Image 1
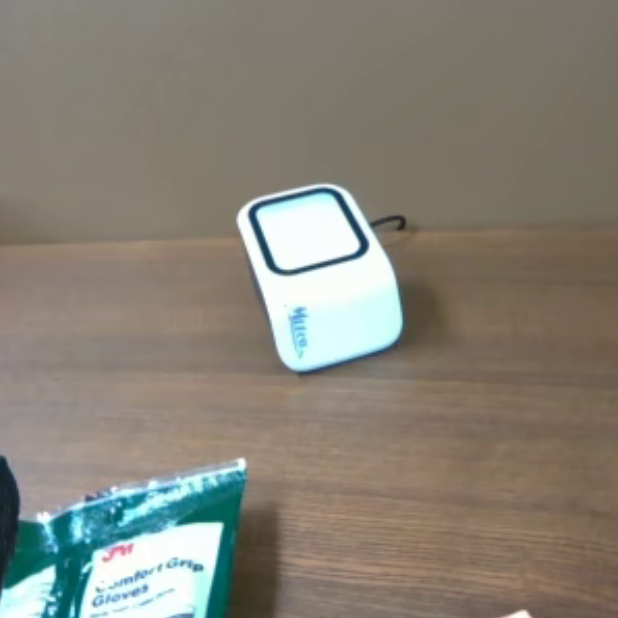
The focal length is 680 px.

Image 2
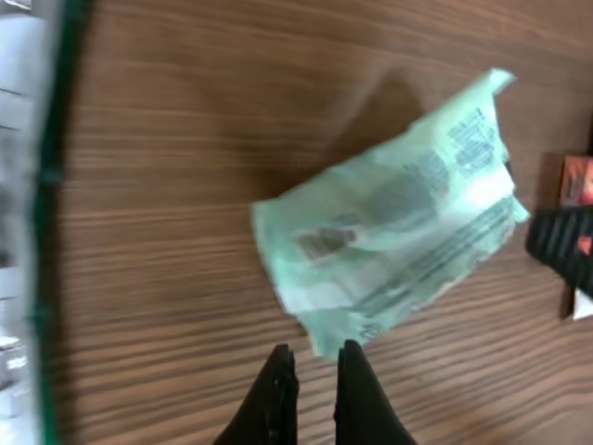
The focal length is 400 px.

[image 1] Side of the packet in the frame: left.
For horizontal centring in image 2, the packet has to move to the left.
